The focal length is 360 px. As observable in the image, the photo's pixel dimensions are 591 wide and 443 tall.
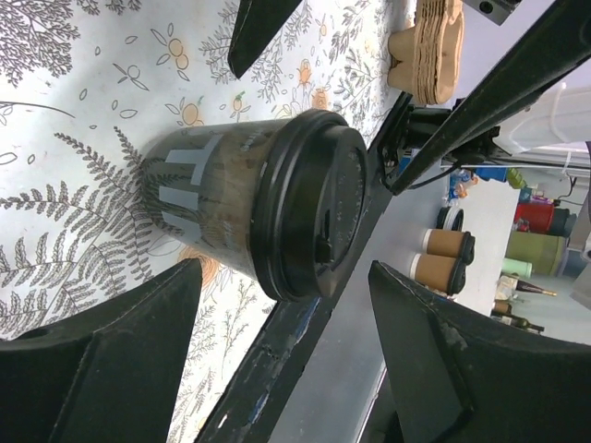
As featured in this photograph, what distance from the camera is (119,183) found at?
189 mm

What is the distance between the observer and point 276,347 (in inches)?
14.58

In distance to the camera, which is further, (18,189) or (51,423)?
(18,189)

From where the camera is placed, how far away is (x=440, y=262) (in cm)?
80.3

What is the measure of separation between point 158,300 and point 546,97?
47.1 centimetres

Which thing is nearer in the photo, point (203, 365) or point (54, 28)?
point (54, 28)

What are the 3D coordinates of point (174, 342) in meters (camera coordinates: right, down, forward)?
(-0.037, 0.038, 0.116)

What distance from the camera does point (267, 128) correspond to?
0.153 metres

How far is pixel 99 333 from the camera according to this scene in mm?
73

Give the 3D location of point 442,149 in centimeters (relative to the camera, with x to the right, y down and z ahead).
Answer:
(5.7, -2.8, 13.2)

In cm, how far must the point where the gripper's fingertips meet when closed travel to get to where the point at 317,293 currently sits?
2.0

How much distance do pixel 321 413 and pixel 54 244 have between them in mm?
472

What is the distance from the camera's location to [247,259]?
149mm

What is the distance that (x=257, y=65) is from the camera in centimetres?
25.8

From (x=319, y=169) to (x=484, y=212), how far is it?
3.033m

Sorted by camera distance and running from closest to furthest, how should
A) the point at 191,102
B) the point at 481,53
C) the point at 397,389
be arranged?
the point at 397,389 < the point at 191,102 < the point at 481,53

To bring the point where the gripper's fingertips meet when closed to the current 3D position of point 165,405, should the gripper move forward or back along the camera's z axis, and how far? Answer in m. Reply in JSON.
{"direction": "back", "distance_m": 0.040}

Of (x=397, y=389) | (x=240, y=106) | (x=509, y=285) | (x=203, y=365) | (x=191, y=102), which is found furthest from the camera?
(x=509, y=285)

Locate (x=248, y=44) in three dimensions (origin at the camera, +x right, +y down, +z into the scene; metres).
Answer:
(-0.017, -0.078, 0.155)

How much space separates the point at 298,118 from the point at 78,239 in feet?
0.401

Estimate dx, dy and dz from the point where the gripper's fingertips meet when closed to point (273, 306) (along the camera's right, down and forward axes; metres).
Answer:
(-0.012, 0.060, 0.195)

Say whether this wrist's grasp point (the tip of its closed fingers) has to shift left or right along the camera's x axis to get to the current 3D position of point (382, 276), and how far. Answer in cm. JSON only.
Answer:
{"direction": "right", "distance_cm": 3.5}

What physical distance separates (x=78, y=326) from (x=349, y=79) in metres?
0.367

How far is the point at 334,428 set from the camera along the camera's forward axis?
592 millimetres

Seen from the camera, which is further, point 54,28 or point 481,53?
point 481,53

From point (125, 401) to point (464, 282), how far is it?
2.800 ft

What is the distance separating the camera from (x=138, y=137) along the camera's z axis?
19.2 centimetres
